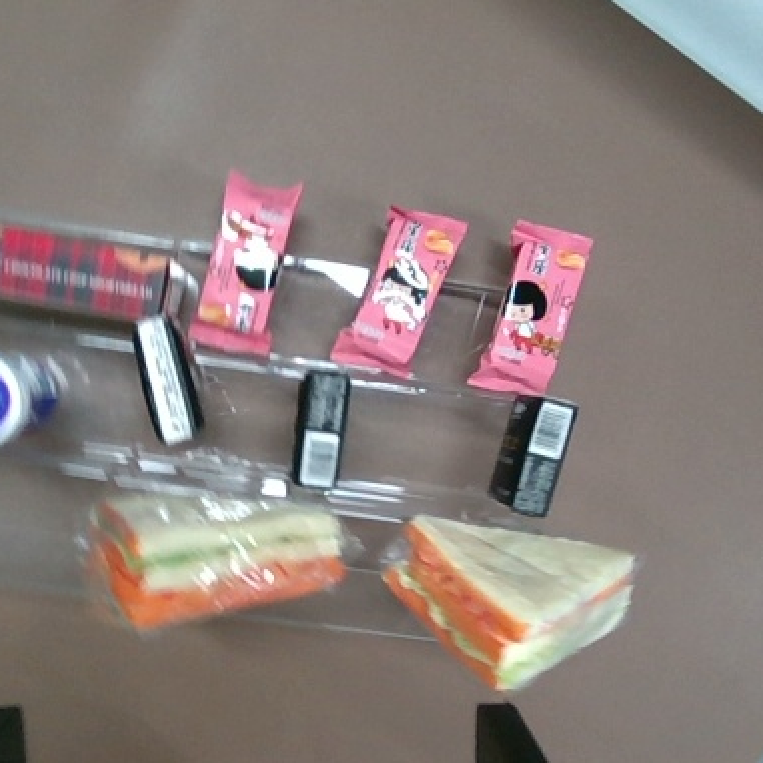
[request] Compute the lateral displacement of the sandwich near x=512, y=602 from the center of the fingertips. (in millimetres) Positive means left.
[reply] -108
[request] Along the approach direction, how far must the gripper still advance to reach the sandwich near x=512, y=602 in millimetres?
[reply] 215
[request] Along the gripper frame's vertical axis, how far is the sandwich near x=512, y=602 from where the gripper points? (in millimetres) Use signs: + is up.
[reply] -49
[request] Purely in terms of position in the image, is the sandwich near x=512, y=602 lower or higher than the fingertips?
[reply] higher
